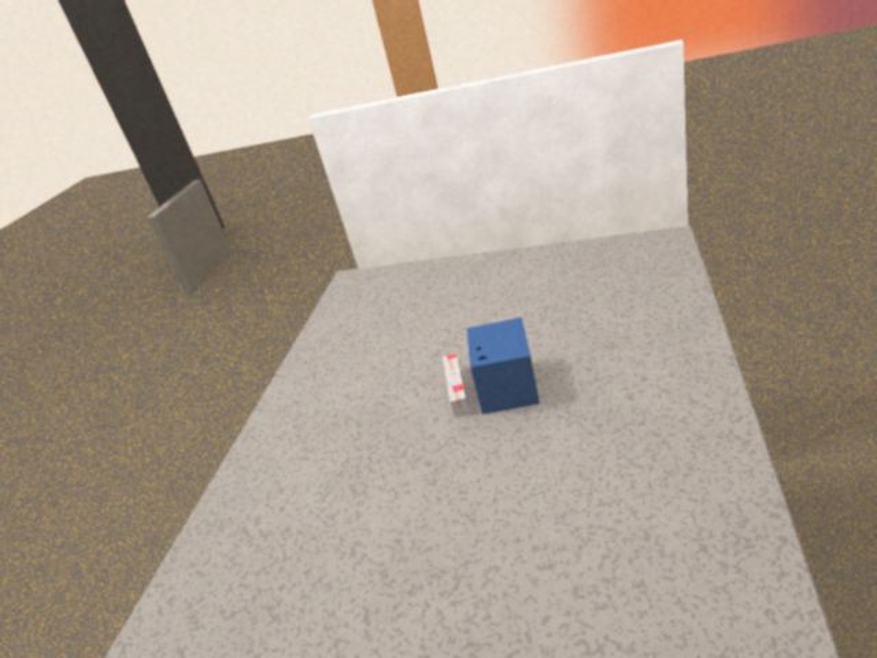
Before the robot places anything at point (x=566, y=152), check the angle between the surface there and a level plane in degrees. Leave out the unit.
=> 90
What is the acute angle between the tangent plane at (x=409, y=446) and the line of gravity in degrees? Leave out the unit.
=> 90
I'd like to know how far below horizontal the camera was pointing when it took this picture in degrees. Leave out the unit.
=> 32
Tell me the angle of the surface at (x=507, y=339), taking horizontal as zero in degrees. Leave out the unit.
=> 0
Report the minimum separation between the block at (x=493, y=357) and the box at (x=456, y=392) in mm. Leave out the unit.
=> 14
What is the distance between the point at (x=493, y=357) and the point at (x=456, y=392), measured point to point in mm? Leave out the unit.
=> 71
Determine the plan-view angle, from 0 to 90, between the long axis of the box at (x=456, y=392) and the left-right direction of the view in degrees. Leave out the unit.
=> 85
